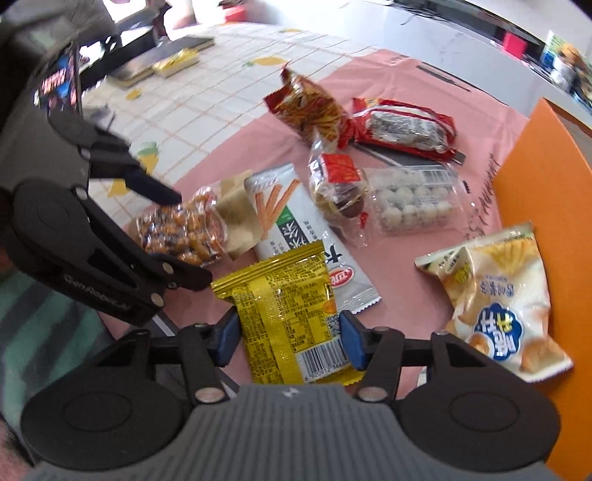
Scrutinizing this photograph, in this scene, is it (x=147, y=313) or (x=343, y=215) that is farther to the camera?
(x=343, y=215)

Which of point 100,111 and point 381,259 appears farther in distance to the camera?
point 100,111

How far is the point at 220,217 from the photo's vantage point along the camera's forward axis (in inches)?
7.18

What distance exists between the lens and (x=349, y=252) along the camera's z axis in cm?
18.8

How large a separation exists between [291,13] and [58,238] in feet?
6.743

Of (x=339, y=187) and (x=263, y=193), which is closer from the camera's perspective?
(x=339, y=187)

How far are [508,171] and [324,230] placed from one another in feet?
0.636

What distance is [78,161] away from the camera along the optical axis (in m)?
0.119

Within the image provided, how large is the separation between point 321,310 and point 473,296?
9.3 centimetres

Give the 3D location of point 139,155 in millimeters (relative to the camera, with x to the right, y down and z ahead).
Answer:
(-172, -105, 265)

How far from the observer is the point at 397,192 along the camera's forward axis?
0.205 m

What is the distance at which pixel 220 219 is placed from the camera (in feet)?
0.598

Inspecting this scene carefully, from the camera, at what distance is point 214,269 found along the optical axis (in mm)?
192

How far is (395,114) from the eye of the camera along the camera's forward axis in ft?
0.800

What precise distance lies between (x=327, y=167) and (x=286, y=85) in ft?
0.326

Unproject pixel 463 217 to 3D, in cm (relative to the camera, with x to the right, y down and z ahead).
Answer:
(14.9, -2.8, 20.9)

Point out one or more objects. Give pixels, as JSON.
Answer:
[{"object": "orange box", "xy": [548, 207]}]

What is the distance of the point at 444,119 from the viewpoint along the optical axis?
263 mm
